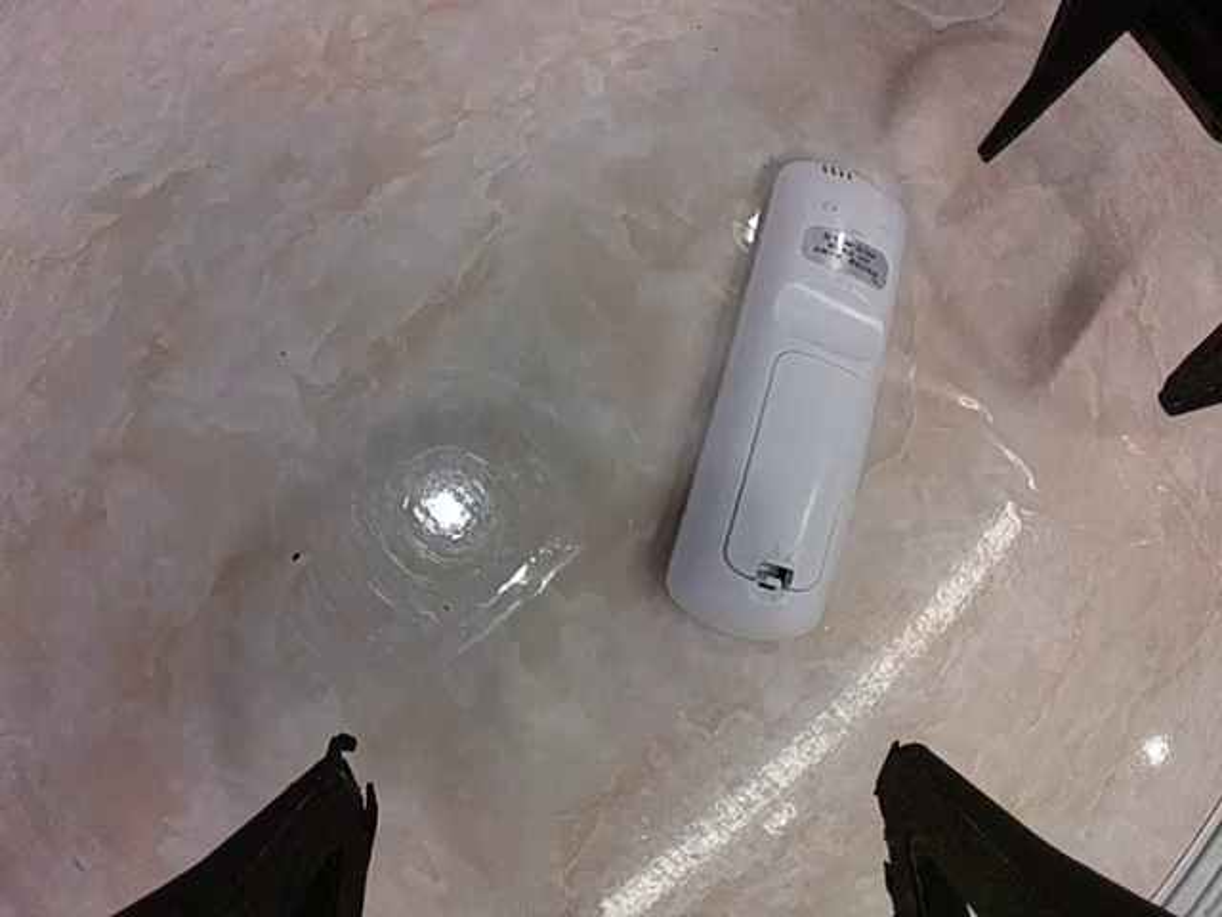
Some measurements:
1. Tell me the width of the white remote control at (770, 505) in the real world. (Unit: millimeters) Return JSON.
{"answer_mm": 43}
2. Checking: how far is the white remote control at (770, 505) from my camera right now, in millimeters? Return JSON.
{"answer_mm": 169}
